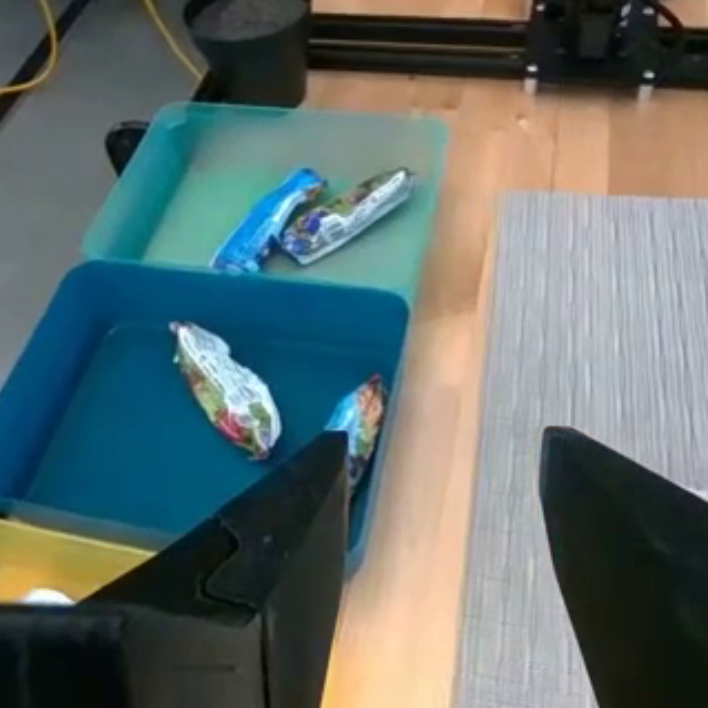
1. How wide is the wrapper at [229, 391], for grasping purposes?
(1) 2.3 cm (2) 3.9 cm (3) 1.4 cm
2
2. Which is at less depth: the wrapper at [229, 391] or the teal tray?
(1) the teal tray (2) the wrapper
2
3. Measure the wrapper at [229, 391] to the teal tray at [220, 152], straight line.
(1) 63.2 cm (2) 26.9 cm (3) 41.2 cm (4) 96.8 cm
2
